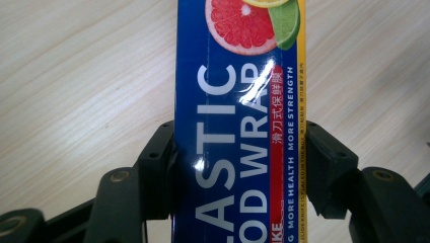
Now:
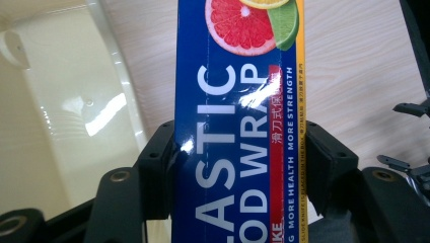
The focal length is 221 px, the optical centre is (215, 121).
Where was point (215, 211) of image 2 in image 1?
moved
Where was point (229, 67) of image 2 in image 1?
moved
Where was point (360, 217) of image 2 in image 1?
on the gripper
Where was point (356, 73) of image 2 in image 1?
[345, 11]
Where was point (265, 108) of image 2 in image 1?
moved
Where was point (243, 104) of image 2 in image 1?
moved
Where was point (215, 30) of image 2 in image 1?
moved
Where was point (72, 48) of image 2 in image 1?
out of view
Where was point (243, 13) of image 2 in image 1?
moved
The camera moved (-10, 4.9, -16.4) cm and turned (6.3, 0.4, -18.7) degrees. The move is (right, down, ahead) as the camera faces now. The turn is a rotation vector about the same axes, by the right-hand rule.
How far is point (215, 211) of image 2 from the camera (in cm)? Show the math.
In image 1: it moved, so can't triangulate
Estimated depth ≈ 8.1 cm
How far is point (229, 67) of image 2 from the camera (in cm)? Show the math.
In image 1: it moved, so can't triangulate
Estimated depth ≈ 8.7 cm
